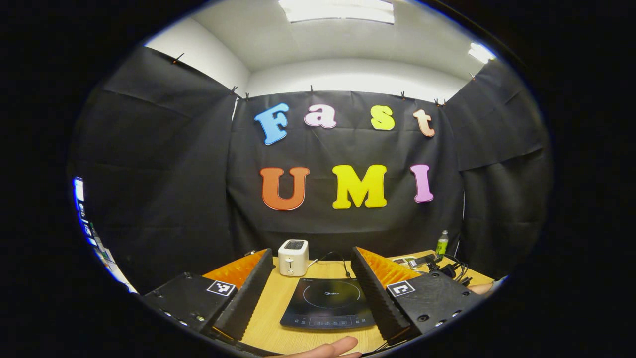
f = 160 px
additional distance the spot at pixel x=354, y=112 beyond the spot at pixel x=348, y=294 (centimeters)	61
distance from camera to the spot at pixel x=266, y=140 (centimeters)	104
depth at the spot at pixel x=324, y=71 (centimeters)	162
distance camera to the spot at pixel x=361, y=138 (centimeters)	99
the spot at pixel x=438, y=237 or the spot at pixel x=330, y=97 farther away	spot at pixel x=330, y=97
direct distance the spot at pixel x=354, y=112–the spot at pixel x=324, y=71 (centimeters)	124
